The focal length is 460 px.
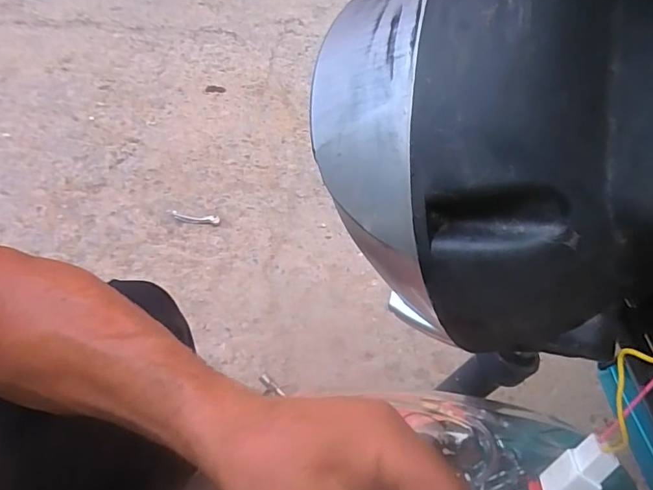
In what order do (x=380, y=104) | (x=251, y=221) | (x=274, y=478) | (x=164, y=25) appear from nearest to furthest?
1. (x=380, y=104)
2. (x=274, y=478)
3. (x=251, y=221)
4. (x=164, y=25)

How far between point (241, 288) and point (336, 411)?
0.84 meters

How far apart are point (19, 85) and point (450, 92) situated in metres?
1.84

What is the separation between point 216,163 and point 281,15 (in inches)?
41.84

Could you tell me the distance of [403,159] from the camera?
0.475ft

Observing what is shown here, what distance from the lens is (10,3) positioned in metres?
1.94

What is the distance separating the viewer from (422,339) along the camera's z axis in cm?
94.7

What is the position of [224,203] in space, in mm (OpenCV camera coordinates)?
(-256, -112, 1206)

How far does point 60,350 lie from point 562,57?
1.003 feet

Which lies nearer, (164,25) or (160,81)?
(160,81)

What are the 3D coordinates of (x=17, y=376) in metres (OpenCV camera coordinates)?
(-0.189, 0.080, 0.309)

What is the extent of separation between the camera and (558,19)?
0.434 ft

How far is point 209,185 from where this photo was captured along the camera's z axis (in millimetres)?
1252

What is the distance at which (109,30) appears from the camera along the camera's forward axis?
6.053 feet

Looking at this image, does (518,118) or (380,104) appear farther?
(380,104)

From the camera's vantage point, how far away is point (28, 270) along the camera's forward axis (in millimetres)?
329

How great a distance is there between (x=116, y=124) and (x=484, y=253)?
1.50m

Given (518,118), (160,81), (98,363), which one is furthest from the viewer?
(160,81)

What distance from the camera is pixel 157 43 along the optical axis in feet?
5.87

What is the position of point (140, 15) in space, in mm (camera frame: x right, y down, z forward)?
(-759, -956, 1910)

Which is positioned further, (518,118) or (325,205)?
(325,205)

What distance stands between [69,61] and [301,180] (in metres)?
1.05

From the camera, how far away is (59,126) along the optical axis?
1.41 m
